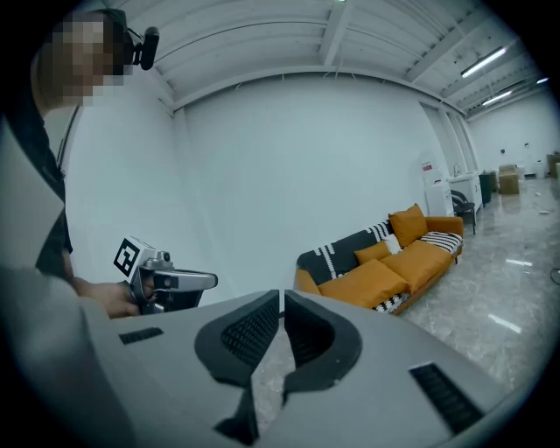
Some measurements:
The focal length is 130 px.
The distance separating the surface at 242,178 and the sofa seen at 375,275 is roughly 135 centimetres.
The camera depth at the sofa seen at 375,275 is 73 centimetres.
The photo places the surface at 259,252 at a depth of 125 centimetres.
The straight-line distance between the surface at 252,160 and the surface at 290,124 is 58 centimetres.
